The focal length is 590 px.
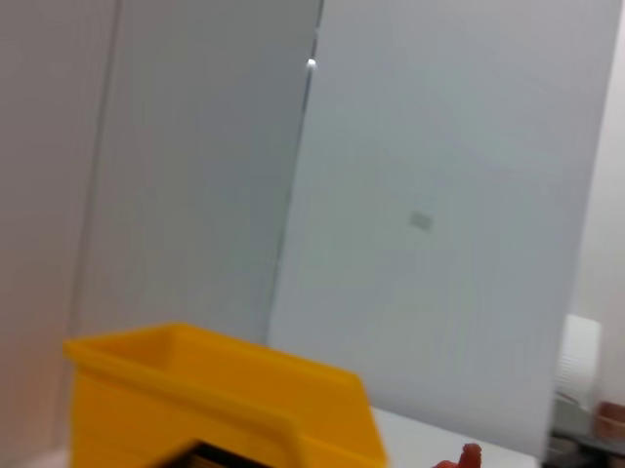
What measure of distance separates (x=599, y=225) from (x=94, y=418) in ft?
8.400

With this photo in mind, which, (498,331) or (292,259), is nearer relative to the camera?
(498,331)

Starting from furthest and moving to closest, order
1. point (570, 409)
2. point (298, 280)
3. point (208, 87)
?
point (570, 409)
point (298, 280)
point (208, 87)

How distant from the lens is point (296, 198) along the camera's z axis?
2.961 feet

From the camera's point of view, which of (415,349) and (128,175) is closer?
(128,175)

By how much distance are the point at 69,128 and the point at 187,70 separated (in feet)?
0.557

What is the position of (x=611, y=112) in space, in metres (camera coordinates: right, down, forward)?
(1.284, -0.524, 2.523)

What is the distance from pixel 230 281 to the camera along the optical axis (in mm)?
770

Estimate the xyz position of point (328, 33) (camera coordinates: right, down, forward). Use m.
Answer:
(0.034, -0.305, 0.893)

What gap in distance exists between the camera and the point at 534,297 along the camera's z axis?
2.564ft

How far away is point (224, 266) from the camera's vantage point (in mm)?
747

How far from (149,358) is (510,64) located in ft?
1.975

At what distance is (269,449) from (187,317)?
33.5 centimetres

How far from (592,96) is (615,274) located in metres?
2.039

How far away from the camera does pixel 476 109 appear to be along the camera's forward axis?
816 millimetres

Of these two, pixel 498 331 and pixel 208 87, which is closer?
pixel 208 87

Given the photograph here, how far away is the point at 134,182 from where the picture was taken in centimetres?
56.4

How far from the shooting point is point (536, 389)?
30.60 inches

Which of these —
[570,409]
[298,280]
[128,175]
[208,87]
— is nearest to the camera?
[128,175]

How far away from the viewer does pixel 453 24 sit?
32.69 inches

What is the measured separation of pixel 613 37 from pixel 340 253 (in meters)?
0.455

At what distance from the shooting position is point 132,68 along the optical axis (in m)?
0.540

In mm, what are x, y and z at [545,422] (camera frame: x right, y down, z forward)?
(308, 239, 772)
